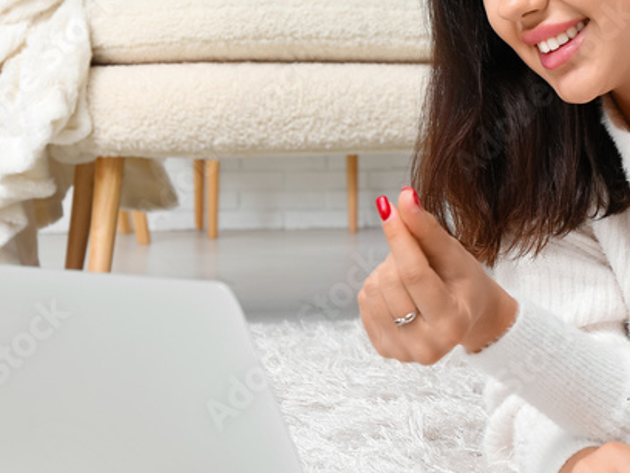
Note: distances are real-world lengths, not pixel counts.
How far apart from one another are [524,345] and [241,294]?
1708 millimetres

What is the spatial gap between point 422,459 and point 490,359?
34cm

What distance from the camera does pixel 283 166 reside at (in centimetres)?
412

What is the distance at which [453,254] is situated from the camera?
758 millimetres

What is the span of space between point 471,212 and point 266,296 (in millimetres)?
1419

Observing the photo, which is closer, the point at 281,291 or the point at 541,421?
the point at 541,421

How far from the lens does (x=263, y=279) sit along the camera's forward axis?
2.78 metres

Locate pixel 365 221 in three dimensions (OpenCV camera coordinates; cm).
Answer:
(16, -5, 420)

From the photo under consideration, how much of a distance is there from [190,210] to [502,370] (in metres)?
3.32

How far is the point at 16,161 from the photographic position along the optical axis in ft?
6.38

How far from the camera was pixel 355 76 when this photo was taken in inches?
80.1

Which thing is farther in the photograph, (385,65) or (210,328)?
(385,65)

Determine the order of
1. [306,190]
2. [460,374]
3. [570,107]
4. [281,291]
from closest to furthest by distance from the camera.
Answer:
[570,107]
[460,374]
[281,291]
[306,190]

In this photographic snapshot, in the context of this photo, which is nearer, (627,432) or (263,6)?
(627,432)

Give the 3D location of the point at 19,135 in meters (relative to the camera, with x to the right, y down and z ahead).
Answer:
(-0.43, -0.15, 1.95)

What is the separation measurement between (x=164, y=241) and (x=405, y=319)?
2.94 meters

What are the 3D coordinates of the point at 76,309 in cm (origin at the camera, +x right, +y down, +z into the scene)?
(-11, 3, 61)

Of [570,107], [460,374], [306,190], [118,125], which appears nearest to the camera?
[570,107]

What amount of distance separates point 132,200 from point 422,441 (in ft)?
4.43

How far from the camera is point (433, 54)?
43.7 inches

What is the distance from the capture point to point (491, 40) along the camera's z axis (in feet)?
3.53

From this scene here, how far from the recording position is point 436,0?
107 centimetres

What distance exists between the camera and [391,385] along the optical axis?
4.95 ft
